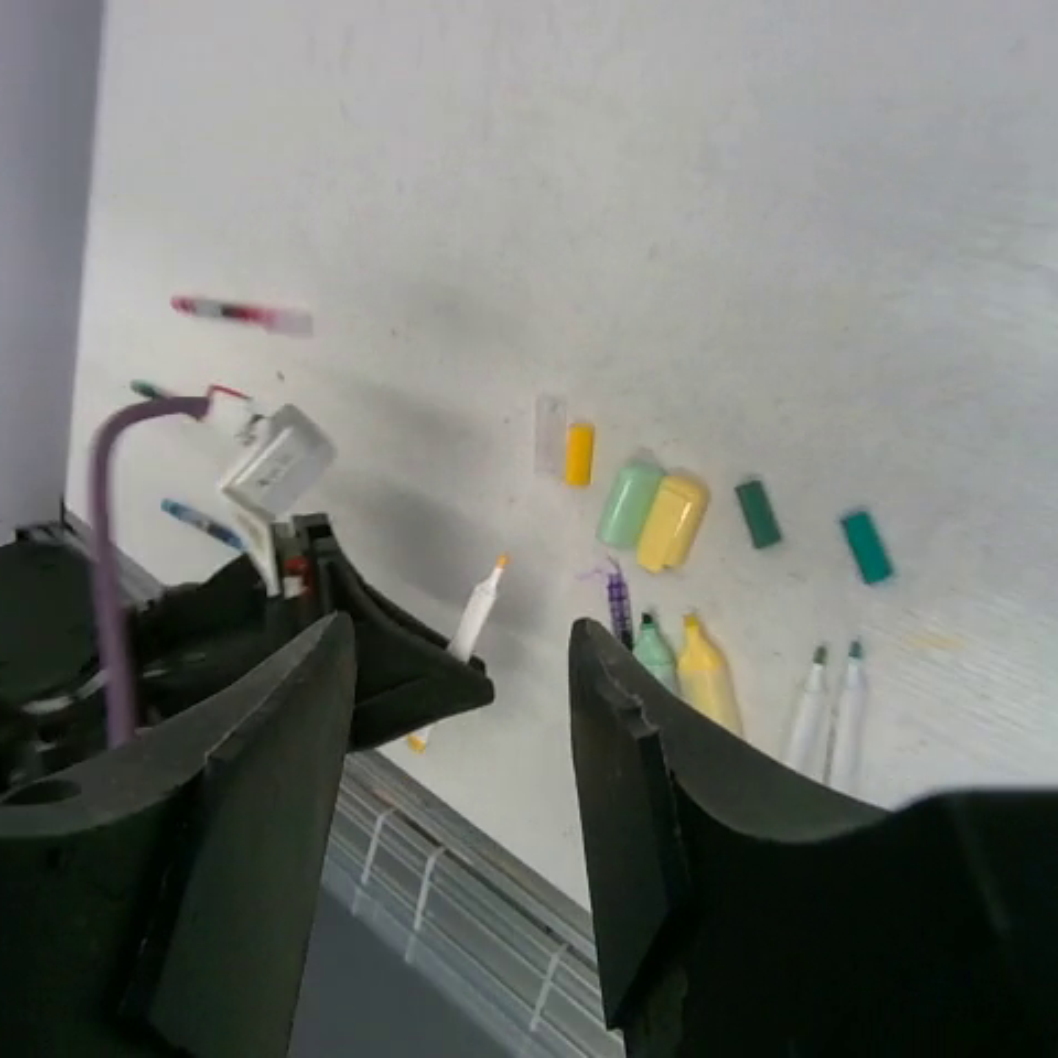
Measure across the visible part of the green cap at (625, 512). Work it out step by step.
Real span ≈ 4.6 cm
Edges: (611, 547), (647, 459)
Span in the image = √((647 − 611)² + (547 − 459)²) = 95 px
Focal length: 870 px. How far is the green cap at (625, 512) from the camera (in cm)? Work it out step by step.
Distance = focal length × real span ÷ span in the image = 870 × 4.6 ÷ 95 = 42.1 cm
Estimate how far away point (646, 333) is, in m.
0.416
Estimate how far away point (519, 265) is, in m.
0.453
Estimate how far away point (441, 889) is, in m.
0.569
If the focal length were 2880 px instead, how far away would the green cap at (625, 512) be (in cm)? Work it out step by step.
Distance = focal length × real span ÷ span in the image = 2880 × 4.6 ÷ 95 = 139.5 cm
